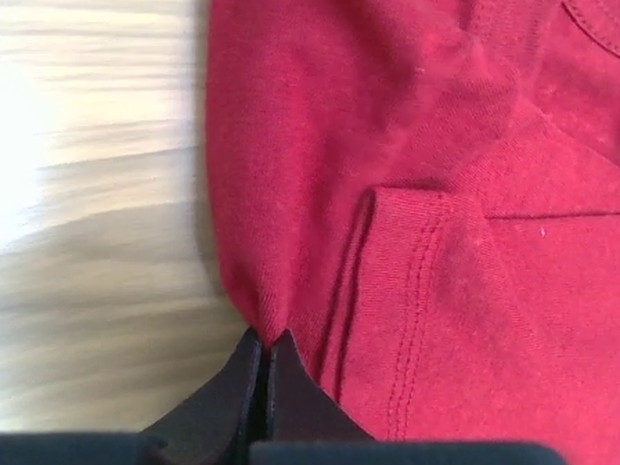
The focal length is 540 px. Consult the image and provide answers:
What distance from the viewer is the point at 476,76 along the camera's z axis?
5.82 inches

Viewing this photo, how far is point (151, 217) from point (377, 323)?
7.1 centimetres

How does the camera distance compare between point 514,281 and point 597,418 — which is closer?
point 514,281

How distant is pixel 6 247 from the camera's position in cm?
12.1

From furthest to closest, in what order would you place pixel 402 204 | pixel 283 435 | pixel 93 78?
1. pixel 402 204
2. pixel 93 78
3. pixel 283 435

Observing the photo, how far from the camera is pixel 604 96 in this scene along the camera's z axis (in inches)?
6.82

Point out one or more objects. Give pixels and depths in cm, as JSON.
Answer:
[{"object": "cloth", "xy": [496, 280], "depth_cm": 17.0}]

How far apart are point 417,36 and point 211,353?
0.097m

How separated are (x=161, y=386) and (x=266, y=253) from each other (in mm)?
46

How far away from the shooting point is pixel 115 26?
12.2 cm

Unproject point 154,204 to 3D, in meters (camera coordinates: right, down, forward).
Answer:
(-0.038, -0.007, 0.132)

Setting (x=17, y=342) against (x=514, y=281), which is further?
(x=514, y=281)

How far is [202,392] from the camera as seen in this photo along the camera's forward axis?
9.6 cm

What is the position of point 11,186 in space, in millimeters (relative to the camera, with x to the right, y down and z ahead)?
(-67, -10, 120)

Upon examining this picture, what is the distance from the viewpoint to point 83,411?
13.5 centimetres

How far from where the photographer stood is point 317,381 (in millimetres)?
154

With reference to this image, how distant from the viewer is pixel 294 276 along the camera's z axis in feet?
0.480

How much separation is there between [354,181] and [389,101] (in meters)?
0.022
